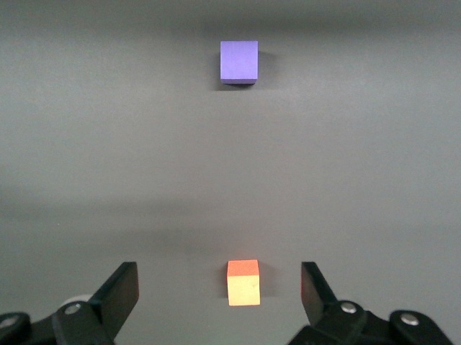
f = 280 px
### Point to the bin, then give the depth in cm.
I don't see any bin in this image.

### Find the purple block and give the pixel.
(238, 61)

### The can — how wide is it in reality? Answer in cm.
The camera can't see the can from here.

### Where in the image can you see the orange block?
(243, 282)

